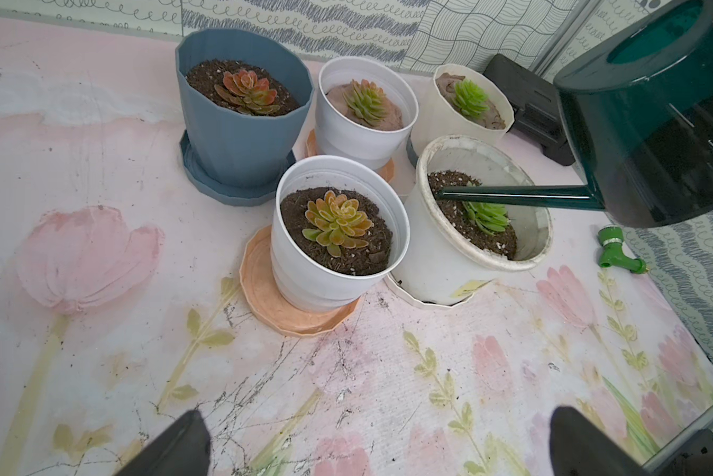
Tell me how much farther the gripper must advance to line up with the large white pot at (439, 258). 0.252 m
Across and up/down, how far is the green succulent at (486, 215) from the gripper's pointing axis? right 0.121 m, down 0.082 m
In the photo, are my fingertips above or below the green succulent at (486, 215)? below
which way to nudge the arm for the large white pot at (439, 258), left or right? right
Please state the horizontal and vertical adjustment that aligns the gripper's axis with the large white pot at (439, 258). right 0.062 m, down 0.105 m
